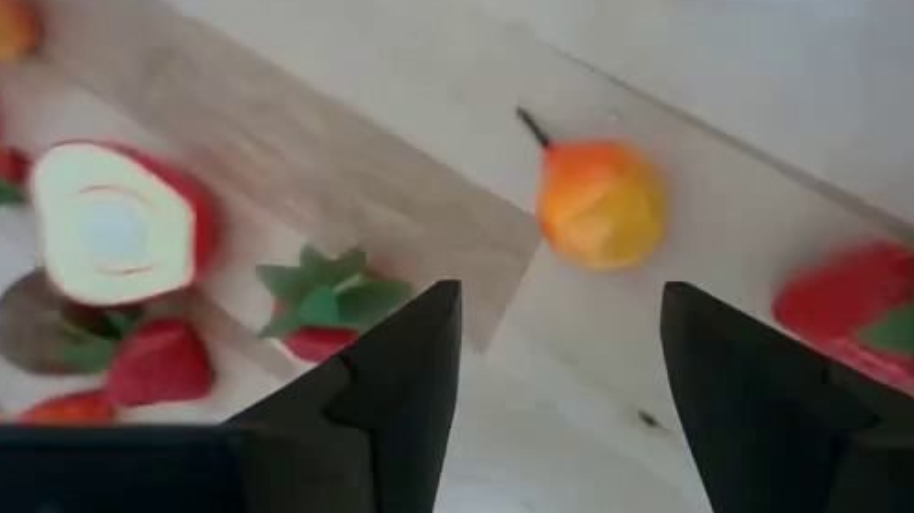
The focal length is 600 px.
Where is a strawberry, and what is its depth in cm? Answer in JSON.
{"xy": [331, 298], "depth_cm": 16.1}
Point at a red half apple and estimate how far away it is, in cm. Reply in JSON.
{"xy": [124, 208], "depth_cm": 19.3}
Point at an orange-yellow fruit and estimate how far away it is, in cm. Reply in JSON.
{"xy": [602, 197], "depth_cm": 13.4}
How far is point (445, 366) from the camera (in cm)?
8.9
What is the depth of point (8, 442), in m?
0.035
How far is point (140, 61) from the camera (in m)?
0.218
